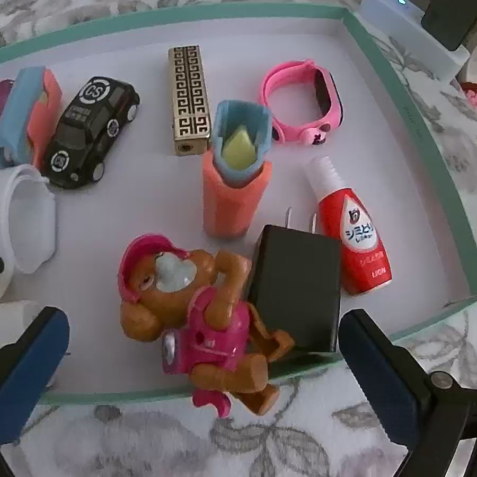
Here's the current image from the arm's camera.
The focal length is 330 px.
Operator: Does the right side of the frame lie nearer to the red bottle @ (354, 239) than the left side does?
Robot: Yes.
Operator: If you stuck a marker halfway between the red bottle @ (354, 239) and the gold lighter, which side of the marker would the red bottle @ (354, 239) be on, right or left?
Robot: Right.
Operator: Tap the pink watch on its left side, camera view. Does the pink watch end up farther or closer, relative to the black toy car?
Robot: Farther.
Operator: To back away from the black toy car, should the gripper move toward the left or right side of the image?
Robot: Right.
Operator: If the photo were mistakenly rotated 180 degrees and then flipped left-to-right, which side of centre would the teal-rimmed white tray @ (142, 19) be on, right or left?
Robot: Left.
